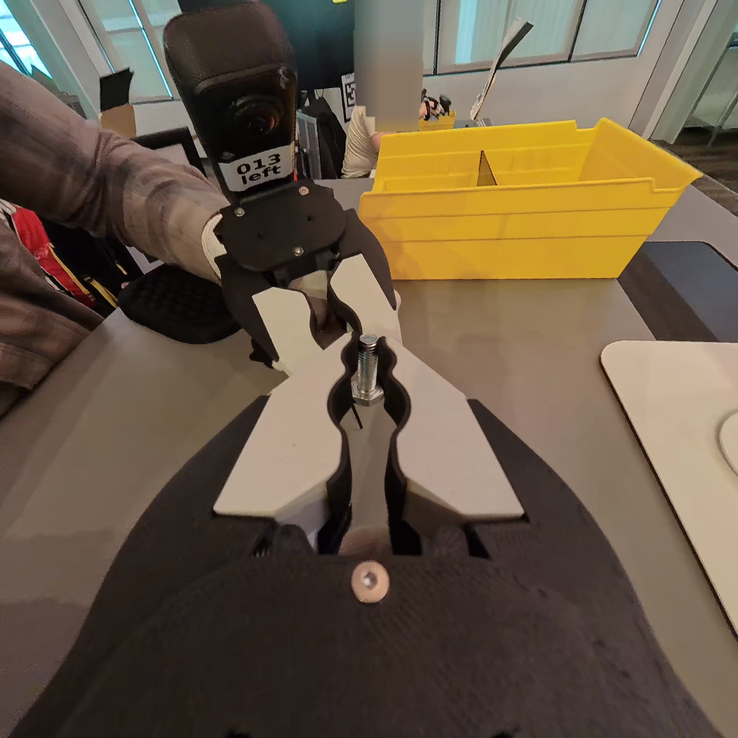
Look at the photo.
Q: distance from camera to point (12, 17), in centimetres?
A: 371.1cm.
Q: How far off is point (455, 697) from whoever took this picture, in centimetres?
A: 3.9cm.
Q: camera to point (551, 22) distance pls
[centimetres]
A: 343.5cm.
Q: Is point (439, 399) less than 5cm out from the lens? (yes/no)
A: No.
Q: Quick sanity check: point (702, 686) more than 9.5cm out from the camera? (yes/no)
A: Yes.
